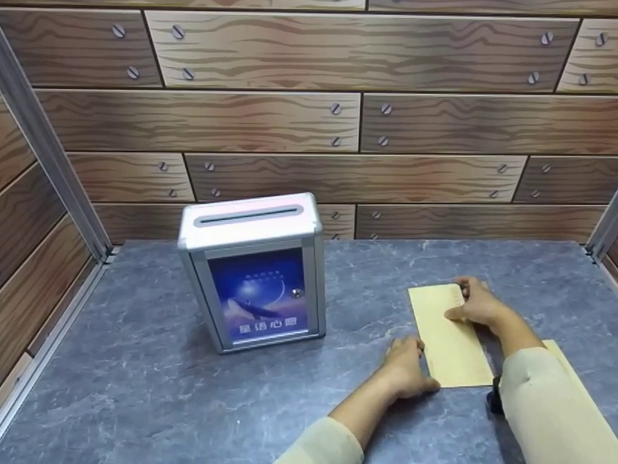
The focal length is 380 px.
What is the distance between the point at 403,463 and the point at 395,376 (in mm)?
128

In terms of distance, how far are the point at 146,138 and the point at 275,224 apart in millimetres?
387

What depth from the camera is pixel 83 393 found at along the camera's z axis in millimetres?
658

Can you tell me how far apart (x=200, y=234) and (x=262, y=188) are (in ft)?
1.02

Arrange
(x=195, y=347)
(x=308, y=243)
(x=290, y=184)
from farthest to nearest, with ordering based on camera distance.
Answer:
(x=290, y=184)
(x=195, y=347)
(x=308, y=243)

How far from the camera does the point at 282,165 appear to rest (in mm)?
783

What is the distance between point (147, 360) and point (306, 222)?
40.3 cm

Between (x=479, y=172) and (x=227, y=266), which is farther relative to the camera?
(x=479, y=172)

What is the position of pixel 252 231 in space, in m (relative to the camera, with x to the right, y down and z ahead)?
(-0.077, 0.000, 0.534)

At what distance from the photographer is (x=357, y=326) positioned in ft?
2.36

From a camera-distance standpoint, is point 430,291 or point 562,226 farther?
point 562,226

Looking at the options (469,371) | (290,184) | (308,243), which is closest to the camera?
(308,243)

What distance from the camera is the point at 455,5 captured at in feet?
1.89

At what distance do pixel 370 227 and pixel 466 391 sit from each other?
1.337ft

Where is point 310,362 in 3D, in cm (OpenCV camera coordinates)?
(0.3, 23.0, 66.9)

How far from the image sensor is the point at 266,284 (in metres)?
0.59

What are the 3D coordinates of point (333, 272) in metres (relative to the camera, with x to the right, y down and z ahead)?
(0.056, 0.089, 0.831)

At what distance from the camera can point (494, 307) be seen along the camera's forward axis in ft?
2.05

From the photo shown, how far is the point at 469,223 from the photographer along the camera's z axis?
0.86m

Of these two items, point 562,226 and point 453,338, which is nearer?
point 453,338

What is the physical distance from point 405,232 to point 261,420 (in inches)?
19.91

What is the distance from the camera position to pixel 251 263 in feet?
1.84

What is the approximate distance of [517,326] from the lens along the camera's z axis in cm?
57.9
